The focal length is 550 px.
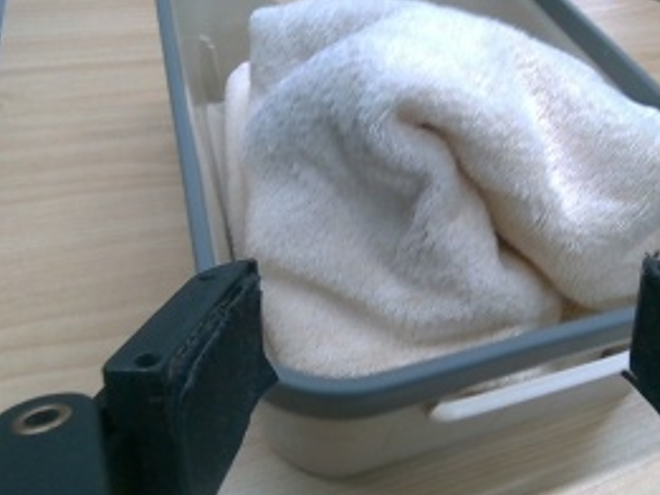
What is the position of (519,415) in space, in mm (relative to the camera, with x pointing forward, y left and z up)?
(190, -69, -61)

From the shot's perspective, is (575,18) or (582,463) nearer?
(582,463)

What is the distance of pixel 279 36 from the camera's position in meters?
0.228

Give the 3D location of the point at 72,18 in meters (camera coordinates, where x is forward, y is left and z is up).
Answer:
(0.408, 0.178, 0.159)

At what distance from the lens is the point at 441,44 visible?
0.149 meters

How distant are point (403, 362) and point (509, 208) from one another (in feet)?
0.199

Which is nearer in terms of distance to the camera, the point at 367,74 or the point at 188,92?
the point at 367,74

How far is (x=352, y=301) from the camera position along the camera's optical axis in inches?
7.14

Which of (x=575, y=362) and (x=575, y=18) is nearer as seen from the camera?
(x=575, y=362)

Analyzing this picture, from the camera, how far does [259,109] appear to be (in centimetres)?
19.1

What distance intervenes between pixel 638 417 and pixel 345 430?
13.8 cm

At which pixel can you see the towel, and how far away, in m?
[451,175], 0.153 m

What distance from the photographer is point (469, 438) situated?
0.204 metres

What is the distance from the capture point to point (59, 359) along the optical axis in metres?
0.235

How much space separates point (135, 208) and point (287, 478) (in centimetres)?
15.9

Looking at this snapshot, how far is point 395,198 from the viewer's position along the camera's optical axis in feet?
0.539

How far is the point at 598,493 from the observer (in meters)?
0.197

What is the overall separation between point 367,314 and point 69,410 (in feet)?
0.396
